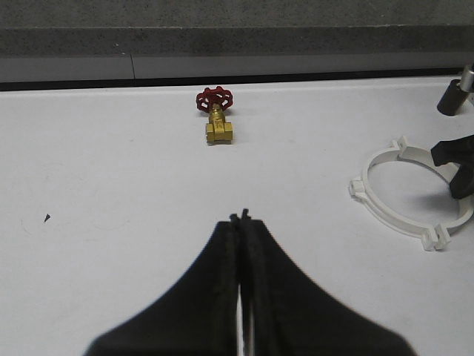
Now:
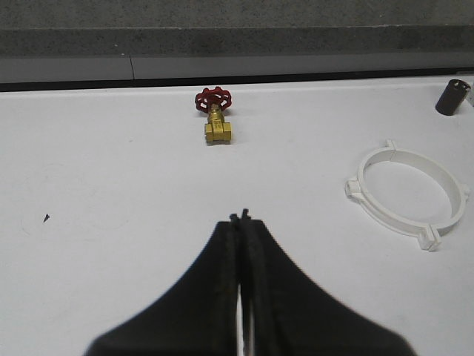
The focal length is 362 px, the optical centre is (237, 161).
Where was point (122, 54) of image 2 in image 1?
[123, 53]
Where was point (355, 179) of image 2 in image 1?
[360, 179]
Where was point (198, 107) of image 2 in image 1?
[199, 106]
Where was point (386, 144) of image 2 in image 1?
[392, 145]
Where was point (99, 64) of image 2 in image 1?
[100, 63]
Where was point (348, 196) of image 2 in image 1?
[352, 196]
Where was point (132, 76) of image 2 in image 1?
[133, 76]
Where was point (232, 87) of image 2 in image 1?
[234, 86]
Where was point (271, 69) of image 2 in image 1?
[272, 69]
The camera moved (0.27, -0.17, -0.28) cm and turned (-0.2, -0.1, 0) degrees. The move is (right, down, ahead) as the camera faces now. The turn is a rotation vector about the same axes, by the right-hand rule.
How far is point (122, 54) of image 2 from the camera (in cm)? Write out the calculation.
Same point in image 1: (123, 53)
Lens distortion: small
Without the rotation = (123, 53) rotated by (0.2, 0.1, 0) degrees = (124, 52)
Shift in x = 124 - 122 = 2 px, too small to triangulate
Depth by eye ≈ 51.8 cm
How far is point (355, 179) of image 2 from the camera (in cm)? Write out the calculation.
Same point in image 1: (360, 179)
Lens distortion: small
Without the rotation = (360, 179) rotated by (0.2, 0.1, 0) degrees = (361, 178)
Shift in x = 361 - 355 = 6 px, too small to triangulate
Depth by eye ≈ 44.2 cm
